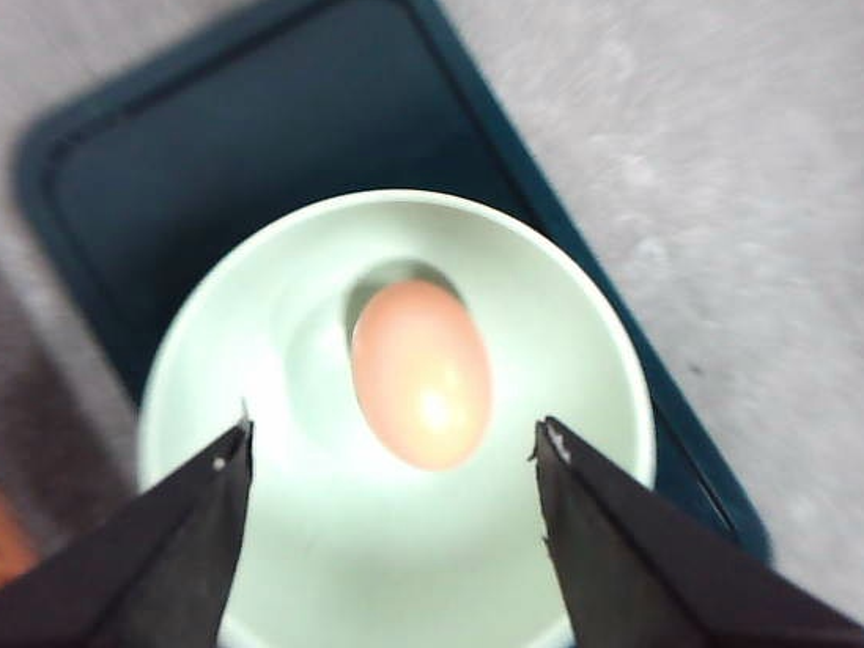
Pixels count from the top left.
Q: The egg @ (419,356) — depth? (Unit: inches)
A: 9.3 inches.
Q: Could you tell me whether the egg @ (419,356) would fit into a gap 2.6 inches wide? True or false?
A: True.
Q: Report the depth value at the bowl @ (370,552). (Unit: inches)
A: 9.4 inches.
